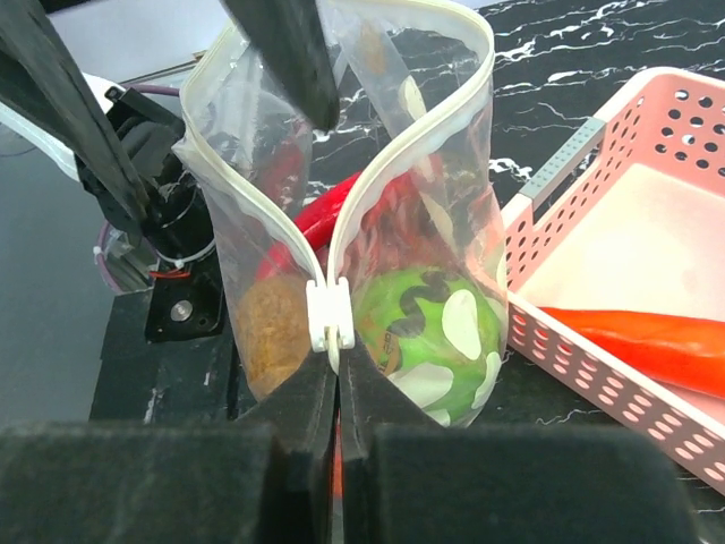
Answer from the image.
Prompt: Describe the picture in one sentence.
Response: A dark robotic gripper is at the slider of an open, see-through zip bag holding colorful items, beside a pink perforated basket on a black marbled surface.

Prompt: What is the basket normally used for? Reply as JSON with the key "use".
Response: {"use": "holding and storing items"}

Prompt: Give the depth of the spot at 597,142 relative to the camera. I need it in centimeters. Roughly is fine.
Response: ~33 cm

Prompt: Looking from the camera, how much further away is the spot at 603,312 than the spot at 471,306 (centimeters)? Roughly is fine.
Response: ~10 cm

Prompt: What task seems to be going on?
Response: The gripper seems to be working the zipper on a clear bag of items.

Prompt: From the camera's viewpoint, is the zipper located at 271,213 closer in than the spot at 410,419?
Response: no

